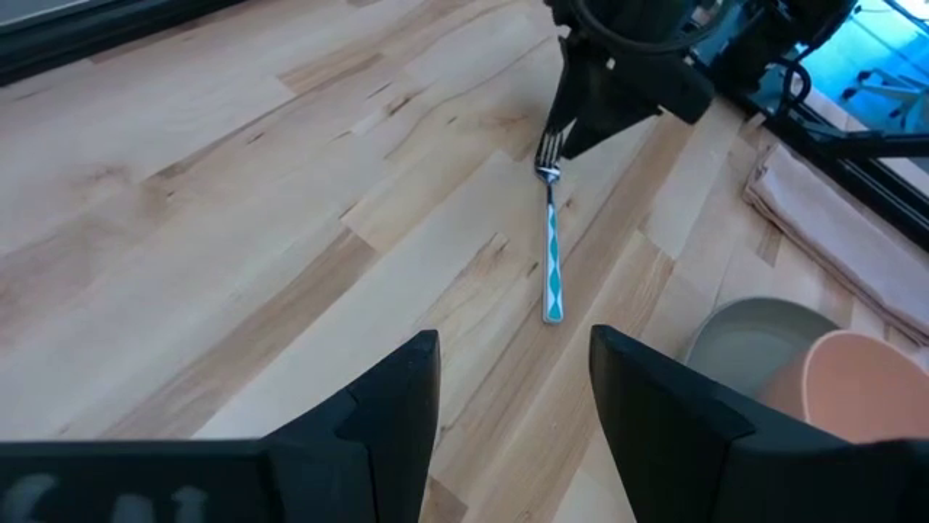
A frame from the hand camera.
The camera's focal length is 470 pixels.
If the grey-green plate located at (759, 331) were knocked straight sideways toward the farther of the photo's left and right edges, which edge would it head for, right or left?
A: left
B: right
A
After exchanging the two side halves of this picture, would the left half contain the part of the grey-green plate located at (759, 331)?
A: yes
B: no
A
